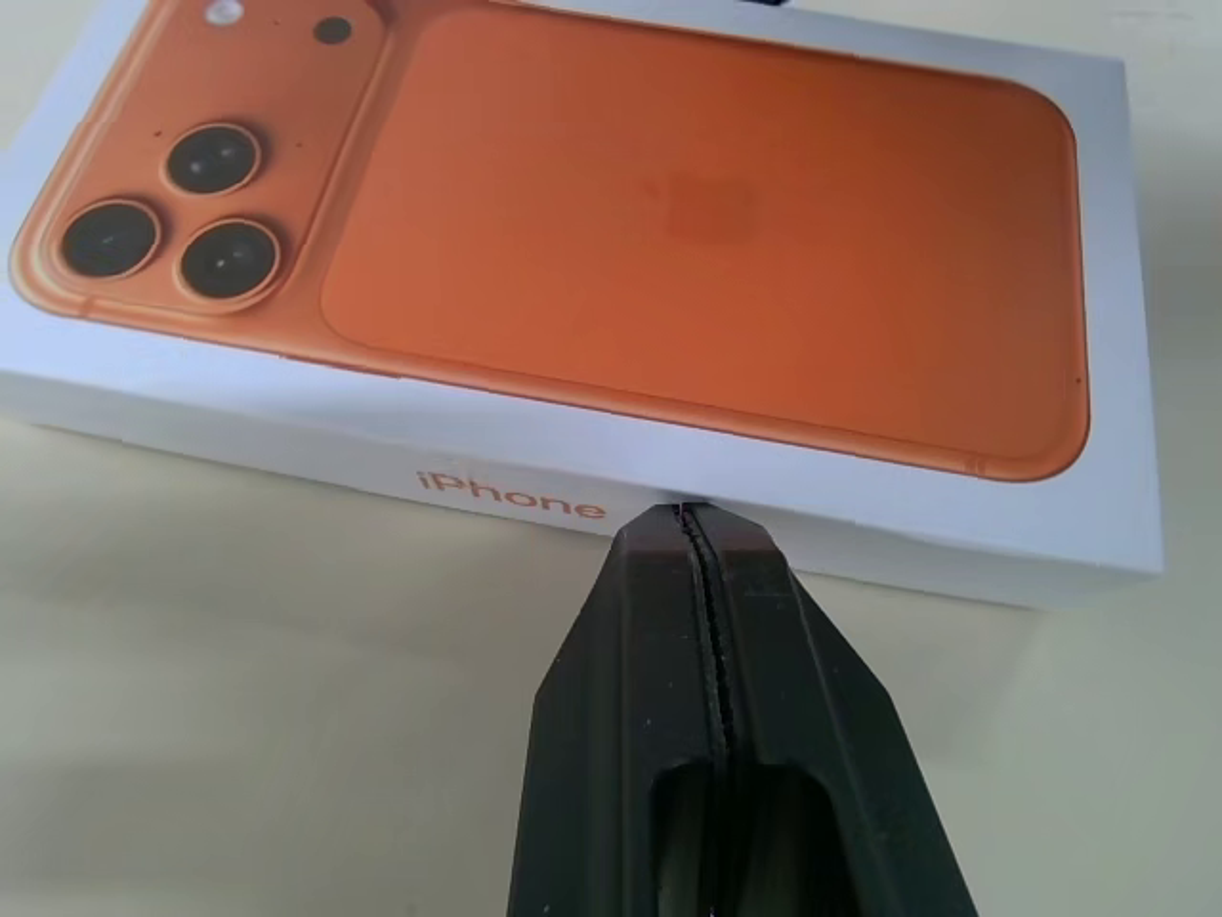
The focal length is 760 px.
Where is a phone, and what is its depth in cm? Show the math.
Pixel: (816, 249)
Opposite edges: (83, 124), (1081, 293)
Size in the image = sqrt((1081 - 83)^2 + (293 - 124)^2) = 1012 px
Physical size: about 14.7 cm
Depth = focal length * physical size / size in the image = 760 * 14.7 / 1012 = 11.0 cm
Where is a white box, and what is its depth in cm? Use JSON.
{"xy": [1041, 543], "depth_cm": 9.2}
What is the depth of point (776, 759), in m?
0.06
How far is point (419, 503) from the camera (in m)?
0.12
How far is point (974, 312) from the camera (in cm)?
10.1
